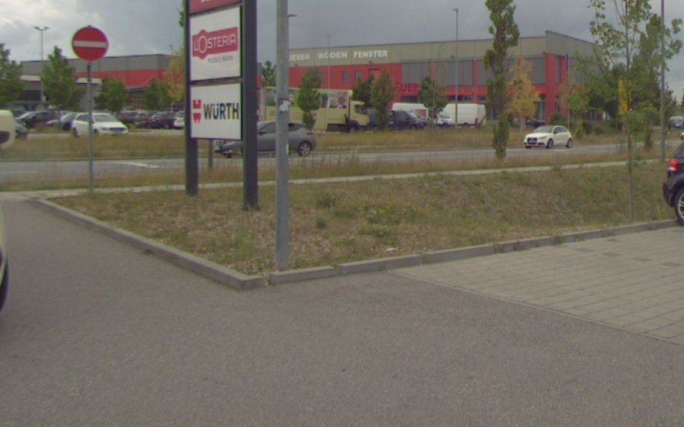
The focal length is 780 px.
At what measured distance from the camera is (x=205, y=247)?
9.10 meters

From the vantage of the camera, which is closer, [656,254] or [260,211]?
[656,254]

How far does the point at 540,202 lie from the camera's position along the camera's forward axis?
62.3ft

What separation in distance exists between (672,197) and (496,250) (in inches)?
157

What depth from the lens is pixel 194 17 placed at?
1364 centimetres

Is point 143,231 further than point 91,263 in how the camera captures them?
Yes

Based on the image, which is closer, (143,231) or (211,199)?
(143,231)

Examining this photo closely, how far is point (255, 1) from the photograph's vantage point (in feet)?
39.4

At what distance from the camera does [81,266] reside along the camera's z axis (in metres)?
8.21

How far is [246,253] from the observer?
8655 millimetres

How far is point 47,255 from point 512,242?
16.5ft

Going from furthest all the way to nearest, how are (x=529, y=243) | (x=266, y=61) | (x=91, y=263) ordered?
(x=266, y=61)
(x=529, y=243)
(x=91, y=263)

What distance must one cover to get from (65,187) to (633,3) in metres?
13.2

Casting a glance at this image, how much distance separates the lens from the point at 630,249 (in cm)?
876

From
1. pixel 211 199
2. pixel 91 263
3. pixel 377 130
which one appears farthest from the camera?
pixel 377 130

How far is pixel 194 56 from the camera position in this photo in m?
13.8

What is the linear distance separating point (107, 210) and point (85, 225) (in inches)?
46.3

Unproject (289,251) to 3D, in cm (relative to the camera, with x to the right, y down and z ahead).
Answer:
(-55, 39, 885)

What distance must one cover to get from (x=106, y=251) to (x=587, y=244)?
5.47 m

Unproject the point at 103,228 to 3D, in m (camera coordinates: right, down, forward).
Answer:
(-2.90, 0.14, 10.35)

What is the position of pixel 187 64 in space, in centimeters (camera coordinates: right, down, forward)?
(-265, -253, 1402)

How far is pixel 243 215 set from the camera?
37.4 feet

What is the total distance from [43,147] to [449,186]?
24.7 metres
